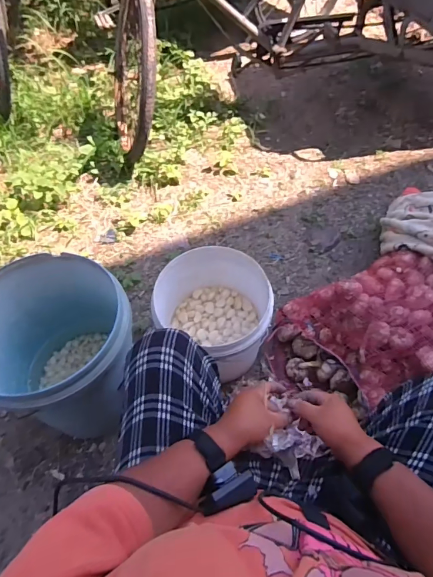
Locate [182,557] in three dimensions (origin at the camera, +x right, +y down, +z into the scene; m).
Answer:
(-0.029, 0.224, 0.318)

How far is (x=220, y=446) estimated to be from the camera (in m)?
0.48

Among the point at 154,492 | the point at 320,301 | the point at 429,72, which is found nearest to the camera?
the point at 154,492

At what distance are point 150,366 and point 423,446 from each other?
37.5 centimetres

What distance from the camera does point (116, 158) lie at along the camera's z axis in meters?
1.40

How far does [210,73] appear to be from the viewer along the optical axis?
66.56 inches

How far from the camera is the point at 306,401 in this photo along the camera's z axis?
21.69 inches

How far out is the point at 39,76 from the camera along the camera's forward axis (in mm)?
1638

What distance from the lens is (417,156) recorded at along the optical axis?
139.1 centimetres

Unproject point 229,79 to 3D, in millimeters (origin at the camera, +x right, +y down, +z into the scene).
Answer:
(59, -928, 1691)

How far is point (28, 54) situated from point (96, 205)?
1.00m

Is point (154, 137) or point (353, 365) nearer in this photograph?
point (353, 365)

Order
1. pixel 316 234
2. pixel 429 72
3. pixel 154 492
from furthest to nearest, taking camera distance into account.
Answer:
pixel 429 72, pixel 316 234, pixel 154 492

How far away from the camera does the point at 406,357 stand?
86.4cm

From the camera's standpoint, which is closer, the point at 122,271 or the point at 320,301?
the point at 320,301

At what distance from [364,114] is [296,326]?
42.82 inches

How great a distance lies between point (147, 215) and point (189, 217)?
145mm

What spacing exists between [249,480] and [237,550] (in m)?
0.14

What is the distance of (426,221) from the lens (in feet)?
3.08

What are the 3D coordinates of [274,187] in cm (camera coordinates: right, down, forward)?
(20.7, -36.3, 136.7)

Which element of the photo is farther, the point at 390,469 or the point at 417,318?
the point at 417,318

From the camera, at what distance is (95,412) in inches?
35.63

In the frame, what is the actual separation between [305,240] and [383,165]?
0.46 meters
